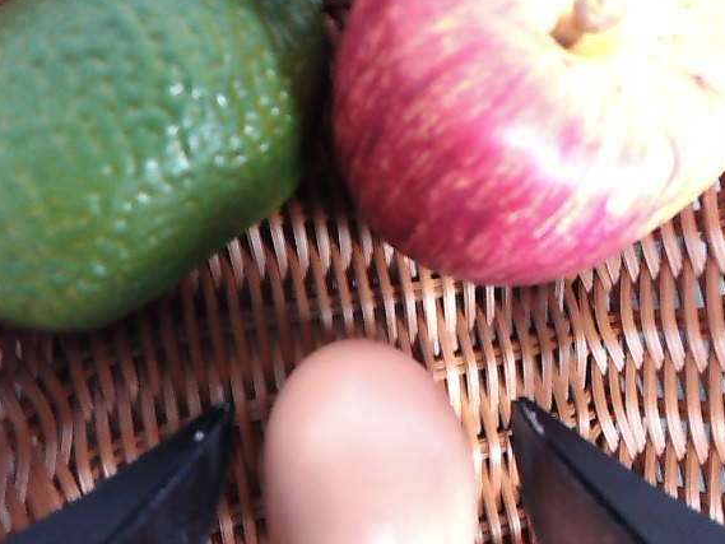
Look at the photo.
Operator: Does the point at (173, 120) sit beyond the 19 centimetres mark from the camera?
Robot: no
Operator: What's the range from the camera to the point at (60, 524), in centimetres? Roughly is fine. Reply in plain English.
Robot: The distance from the camera to the point at (60, 524) is 8 centimetres.
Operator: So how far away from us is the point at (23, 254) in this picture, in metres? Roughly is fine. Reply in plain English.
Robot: The distance between the lens and the point at (23, 254) is 0.09 metres.
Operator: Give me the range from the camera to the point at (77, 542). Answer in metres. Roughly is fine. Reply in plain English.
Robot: The range from the camera to the point at (77, 542) is 0.08 metres.
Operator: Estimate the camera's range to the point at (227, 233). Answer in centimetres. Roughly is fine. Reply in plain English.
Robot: The distance from the camera to the point at (227, 233) is 11 centimetres.
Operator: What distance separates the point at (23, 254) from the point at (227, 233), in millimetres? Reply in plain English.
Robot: Measured in 3D, the distance from the point at (23, 254) to the point at (227, 233) is 32 millimetres.
